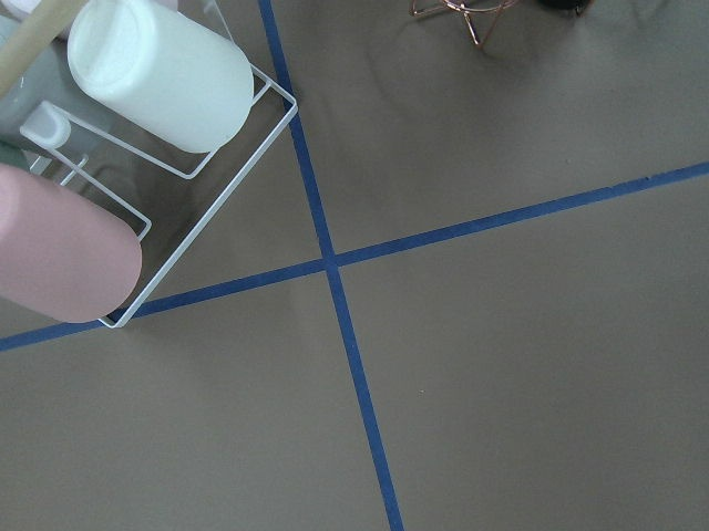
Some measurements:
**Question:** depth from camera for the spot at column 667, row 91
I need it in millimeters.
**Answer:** 427 mm

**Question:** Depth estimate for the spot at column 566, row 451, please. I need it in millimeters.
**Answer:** 404 mm

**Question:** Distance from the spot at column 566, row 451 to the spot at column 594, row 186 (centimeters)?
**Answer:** 21.4 cm

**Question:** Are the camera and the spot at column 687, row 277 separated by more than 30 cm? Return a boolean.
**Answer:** true

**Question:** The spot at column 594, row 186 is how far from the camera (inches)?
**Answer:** 16.6 in

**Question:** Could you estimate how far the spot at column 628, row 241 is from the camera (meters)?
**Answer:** 0.417 m

